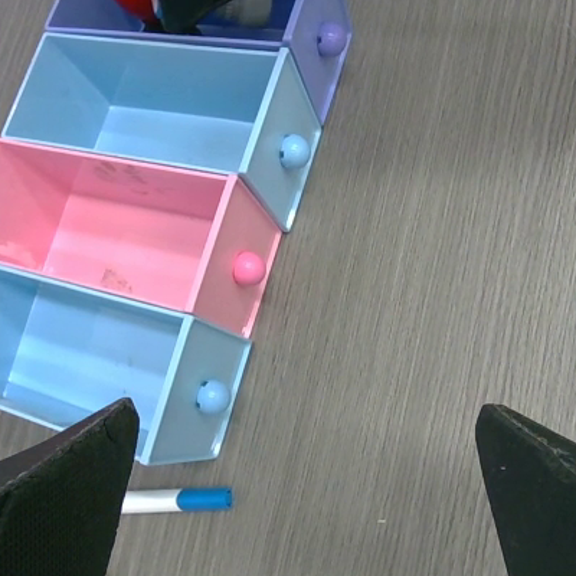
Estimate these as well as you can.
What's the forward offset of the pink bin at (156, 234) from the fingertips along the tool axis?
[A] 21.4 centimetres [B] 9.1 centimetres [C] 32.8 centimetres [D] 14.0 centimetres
[A]
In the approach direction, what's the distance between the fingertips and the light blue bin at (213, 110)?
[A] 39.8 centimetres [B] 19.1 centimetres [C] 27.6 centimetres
[C]
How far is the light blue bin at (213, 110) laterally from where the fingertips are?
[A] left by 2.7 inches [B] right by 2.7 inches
[A]
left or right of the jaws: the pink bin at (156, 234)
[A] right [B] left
[B]
